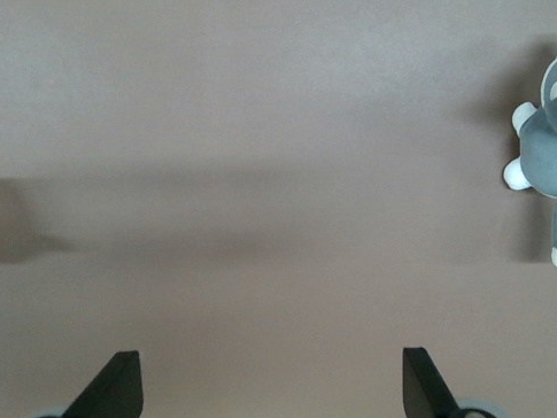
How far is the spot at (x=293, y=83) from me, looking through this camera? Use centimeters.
The z-distance from the camera to the spot at (x=293, y=83) is 56.5 centimeters.
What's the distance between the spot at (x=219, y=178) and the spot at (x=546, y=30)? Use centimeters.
The distance of the spot at (x=219, y=178) from the spot at (x=546, y=30) is about 45.6 centimeters.
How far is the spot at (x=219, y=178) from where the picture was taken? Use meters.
The spot at (x=219, y=178) is at a depth of 0.600 meters.
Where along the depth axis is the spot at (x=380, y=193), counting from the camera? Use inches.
From where the picture was taken, the spot at (x=380, y=193) is about 23.2 inches away.
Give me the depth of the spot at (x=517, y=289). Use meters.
Relative to the camera, the spot at (x=517, y=289) sits at a depth of 0.605 meters.
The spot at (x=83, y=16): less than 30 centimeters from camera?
No.
